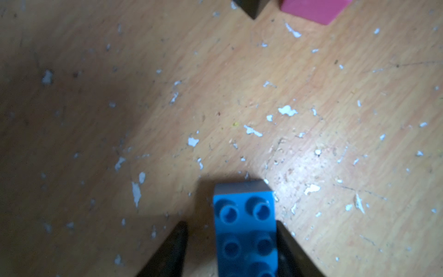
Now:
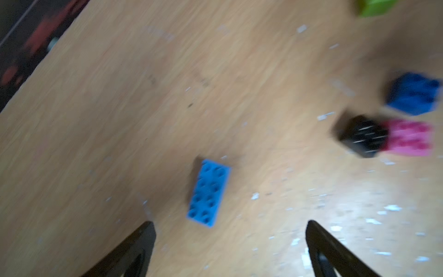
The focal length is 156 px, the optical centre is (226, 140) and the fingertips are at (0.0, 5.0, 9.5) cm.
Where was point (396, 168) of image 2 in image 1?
[306, 45]
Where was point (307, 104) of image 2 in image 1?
out of view
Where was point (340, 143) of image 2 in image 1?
out of view
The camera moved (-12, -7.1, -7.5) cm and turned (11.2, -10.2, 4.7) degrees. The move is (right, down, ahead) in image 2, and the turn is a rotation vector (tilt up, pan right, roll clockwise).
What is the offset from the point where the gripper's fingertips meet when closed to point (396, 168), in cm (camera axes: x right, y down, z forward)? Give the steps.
Same point in image 1: (306, 45)
Lens distortion: small
With the camera's turn undone = (306, 45) rotated by (-11.2, 10.2, -4.7) degrees = (327, 68)
Parallax in y = 68 - 168 = -100 px
Pixels from centre = 68 - 140 = -72 px
Depth = (focal length * move down - pixels from centre * move ahead) / parallax = (156 * (-7.1) - (-72) * (-7.5)) / (-100) = (-1107.6 - 540) / (-100) = -1647.6 / (-100) = 16.5 cm
Right of the camera ~ 18.2 cm
Down from the camera ~ 2.8 cm
Offset = (right, down, depth) - fingertips = (18.2, 2.8, 16.5) - (0.0, 5.0, 9.5) = (18.2, -2.2, 7.0) cm
Between the fingers? no
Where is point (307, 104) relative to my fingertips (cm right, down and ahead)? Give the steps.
Same point in image 1: out of view, so can't triangulate
Depth ~ 18.5 cm
Right of the camera ~ 9.6 cm
Down from the camera ~ -4.0 cm
Offset = (right, down, depth) - fingertips = (9.6, -4.0, 18.5) - (0.0, 5.0, 9.5) = (9.6, -9.0, 9.0) cm
Between the fingers? no
